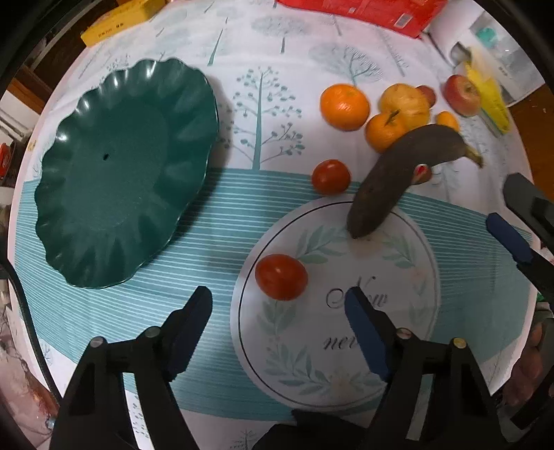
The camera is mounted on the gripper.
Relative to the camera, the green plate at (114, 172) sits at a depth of 0.150 m.
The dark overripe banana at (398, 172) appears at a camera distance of 0.131 m.
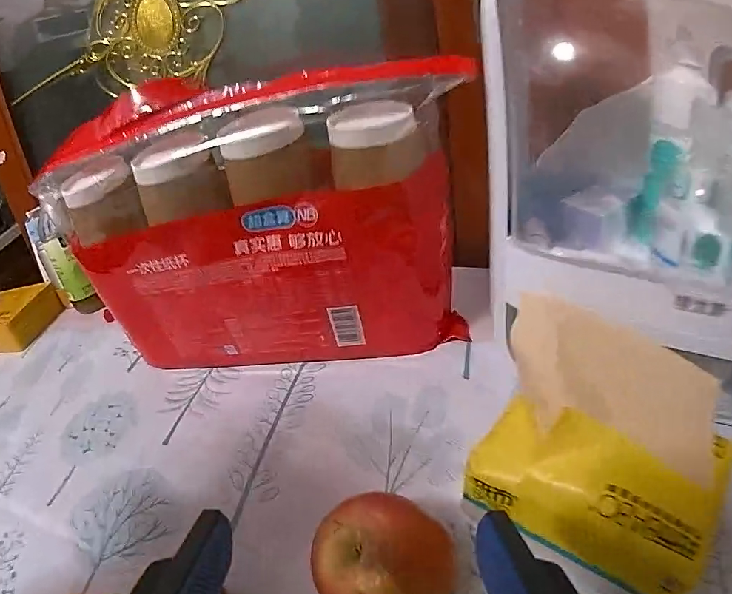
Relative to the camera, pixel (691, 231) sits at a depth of 0.203 m.
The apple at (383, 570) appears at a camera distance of 0.156 m.
